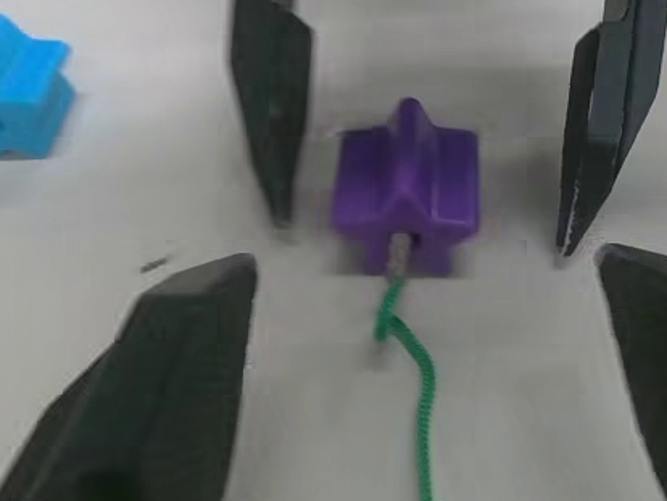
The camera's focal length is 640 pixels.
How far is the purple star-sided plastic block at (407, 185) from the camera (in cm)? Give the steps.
Real size ≈ 3.0 cm
Edge pixels: (338, 184), (478, 188)
Apparent size = √((478 - 338)² + (188 - 184)²) = 140 px
Depth = focal length · real size / apparent size = 640 · 3.0 / 140 = 13.7 cm
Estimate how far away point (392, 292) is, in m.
0.141
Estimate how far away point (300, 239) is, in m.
0.157
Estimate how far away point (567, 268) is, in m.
0.149
